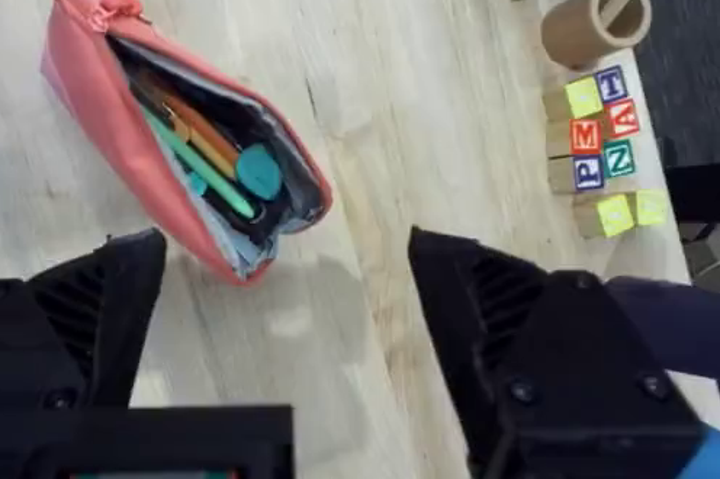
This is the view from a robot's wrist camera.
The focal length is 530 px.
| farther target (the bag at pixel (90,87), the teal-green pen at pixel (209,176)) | teal-green pen |
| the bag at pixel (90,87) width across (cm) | 9.0 |
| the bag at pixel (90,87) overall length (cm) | 21.0 |
